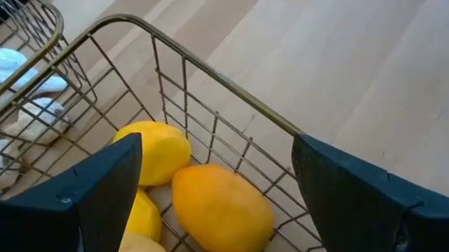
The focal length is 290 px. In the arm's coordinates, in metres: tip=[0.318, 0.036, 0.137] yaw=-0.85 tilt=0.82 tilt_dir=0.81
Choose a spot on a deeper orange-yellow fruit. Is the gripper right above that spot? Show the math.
Deeper orange-yellow fruit: at (220, 207)
Where the gripper would land: (211, 190)
Offset right in the picture ~ 0.006 m
Offset up in the picture ~ -0.010 m
Picture right, in the arm's axes = (cos(yaw), sin(yaw)) = (cos(-0.85), sin(-0.85)) = (0.660, -0.751)
Picture up, in the arm's axes = (-sin(yaw), cos(yaw)) = (0.751, 0.660)
Move = offset right * picture right + offset up * picture up = 0.006 * (0.660, -0.751) + (-0.010) * (0.751, 0.660) = (-0.004, -0.011) m
Target = tip + move = (0.318, 0.036) + (-0.004, -0.011) = (0.314, 0.025) m
Length of the move = sqrt((-0.004)**2 + (-0.011)**2) = 0.012 m
Lined up (within 0.02 m)? 0.012 < 0.02, so yes
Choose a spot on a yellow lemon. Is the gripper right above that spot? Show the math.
Yellow lemon: at (154, 148)
Where the gripper would land: (211, 190)
Offset right in the picture ~ -0.040 m
Offset up in the picture ~ 0.030 m
Picture right, in the arm's axes = (cos(yaw), sin(yaw)) = (cos(-0.85), sin(-0.85)) = (0.660, -0.751)
Picture up, in the arm's axes = (-sin(yaw), cos(yaw)) = (0.751, 0.660)
Move = offset right * picture right + offset up * picture up = -0.040 * (0.660, -0.751) + 0.030 * (0.751, 0.660) = (-0.004, 0.050) m
Target = tip + move = (0.318, 0.036) + (-0.004, 0.050) = (0.314, 0.086) m
Length of the move = sqrt((-0.004)**2 + 0.050**2) = 0.050 m
Lined up (within 0.02 m)? 0.050 >= 0.02, so no
